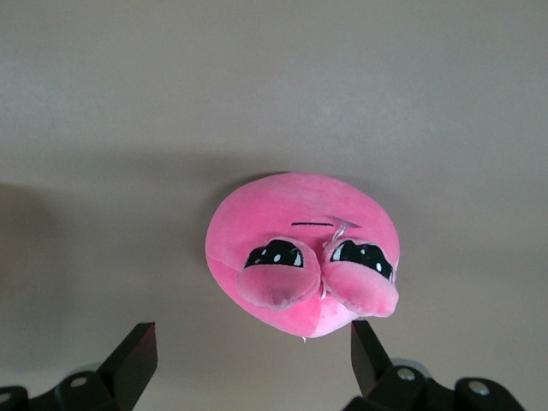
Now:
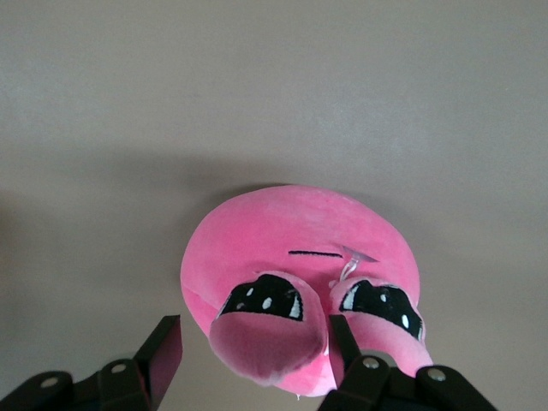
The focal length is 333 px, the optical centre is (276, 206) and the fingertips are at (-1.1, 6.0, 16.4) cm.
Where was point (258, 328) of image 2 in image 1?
[272, 274]
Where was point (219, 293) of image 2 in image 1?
[239, 258]
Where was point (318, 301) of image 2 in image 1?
[314, 256]
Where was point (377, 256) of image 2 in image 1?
[361, 224]
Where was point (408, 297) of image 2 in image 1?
[382, 251]
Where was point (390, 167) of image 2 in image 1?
[374, 153]
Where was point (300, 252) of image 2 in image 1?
[300, 223]
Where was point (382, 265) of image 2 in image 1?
[365, 231]
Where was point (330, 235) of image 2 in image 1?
[324, 209]
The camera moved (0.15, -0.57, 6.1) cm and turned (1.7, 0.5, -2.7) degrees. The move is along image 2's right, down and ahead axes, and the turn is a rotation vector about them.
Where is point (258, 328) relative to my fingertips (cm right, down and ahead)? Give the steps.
In image 1: (272, 274)
Lens distortion: small
With the camera's turn undone = (272, 274) rotated by (-1.7, -0.5, 2.7) degrees = (266, 284)
Shift in y = 284 - 328 = -44 px
Pixels from centre = 284 - 206 = 78 px
Depth = (focal length * move down - pixels from centre * move ahead) / shift = (333 * (-0.57) - 78 * 6.1) / (-44) = (-189.81 - 475.8) / (-44) = -665.61 / (-44) = 15.1 cm
Right of the camera = (x - centre x) * depth / focal length = (258 - 276) * 15.1 / 333 = -0.8 cm
Down from the camera = (y - centre y) * depth / focal length = (328 - 206) * 15.1 / 333 = 5.5 cm
From the fingertips = (right, down, depth) - fingertips = (-0.8, 5.5, 15.1) - (-1.1, 6.0, 16.4) = (0.3, -0.5, -1.3) cm
Between the fingers? yes
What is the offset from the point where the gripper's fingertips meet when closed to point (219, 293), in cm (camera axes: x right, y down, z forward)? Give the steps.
In image 1: (239, 258)
Lens distortion: small
With the camera's turn undone = (239, 258) rotated by (-1.7, -0.5, 2.7) degrees = (233, 266)
Shift in y = 266 - 293 = -27 px
Pixels from centre = 266 - 206 = 60 px
Depth = (focal length * move down - pixels from centre * move ahead) / shift = (333 * (-0.57) - 60 * 6.1) / (-27) = (-189.81 - 366) / (-27) = -555.81 / (-27) = 20.6 cm
Right of the camera = (x - centre x) * depth / focal length = (219 - 276) * 20.6 / 333 = -3.5 cm
Down from the camera = (y - centre y) * depth / focal length = (293 - 206) * 20.6 / 333 = 5.4 cm
From the fingertips = (right, down, depth) - fingertips = (-3.5, 5.4, 20.6) - (-1.1, 6.0, 16.4) = (-2.4, -0.6, 4.2) cm
Between the fingers? no
